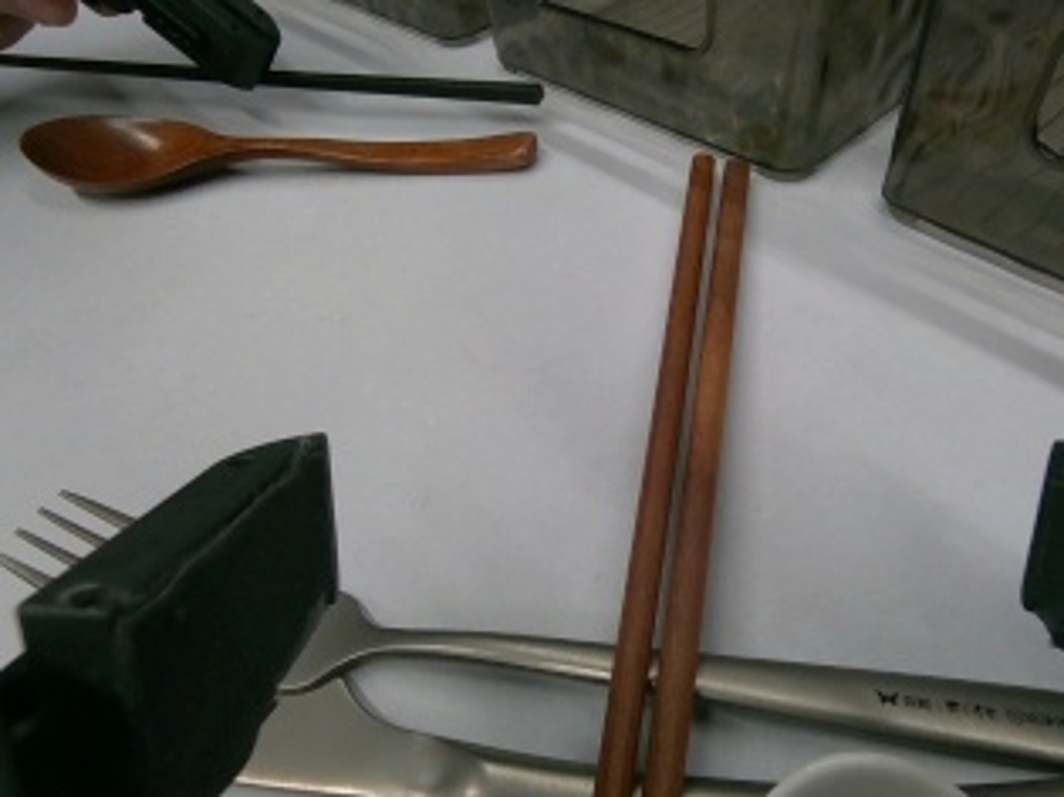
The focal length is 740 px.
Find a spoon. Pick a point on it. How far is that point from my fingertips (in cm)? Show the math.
Where the fingertips would meet: pixel (662, 448), depth: about 11.2 cm
Spoon: pixel (113, 157), depth: about 25.3 cm
Ahead = object depth - fingertip depth = 25.3 - 11.2 = 14.1 cm
Right of the fingertips: about -18.0 cm
Down from the fingertips: about -9.3 cm
Total distance = sqrt(ahead^2 + right^2 + down^2) = sqrt(14.1^2 + (-18.0)^2 + (-9.3)^2) = 24.7 cm
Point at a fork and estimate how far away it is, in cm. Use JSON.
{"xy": [1045, 727], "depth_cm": 11.7}
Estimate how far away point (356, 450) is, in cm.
17.3
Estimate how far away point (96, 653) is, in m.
0.051
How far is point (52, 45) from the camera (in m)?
0.368
